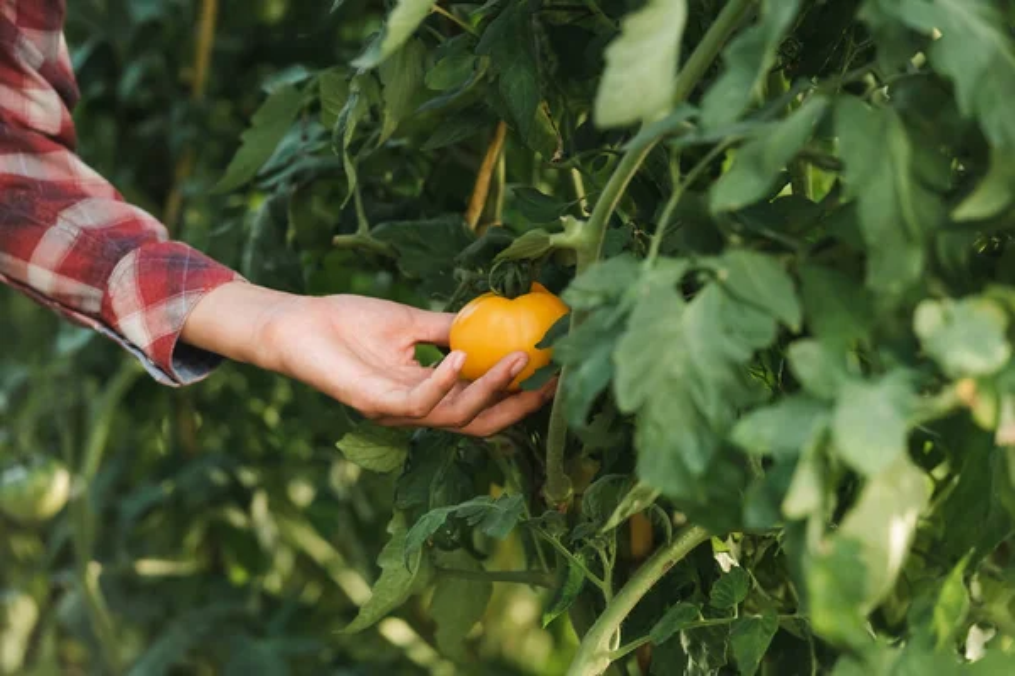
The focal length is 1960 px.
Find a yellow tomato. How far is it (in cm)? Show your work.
Location: (506, 330)
Opposite edges: (452, 348), (564, 305)
Size in pixels = √((564 - 452)² + (348 - 305)²) = 120 px
True size ≈ 6.6 cm
Depth = focal length · true size / size in pixels = 1960 · 6.6 / 120 = 107.8 cm
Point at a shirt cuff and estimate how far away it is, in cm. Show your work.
Location: (163, 306)
Opposite edges: (158, 242), (170, 384)
Size in pixels = √((170 - 158)² + (384 - 242)²) = 143 px
True size ≈ 9.1 cm
Depth = focal length · true size / size in pixels = 1960 · 9.1 / 143 = 124.7 cm
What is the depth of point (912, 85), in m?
0.87
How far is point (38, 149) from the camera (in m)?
1.33
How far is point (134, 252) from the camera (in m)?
1.27
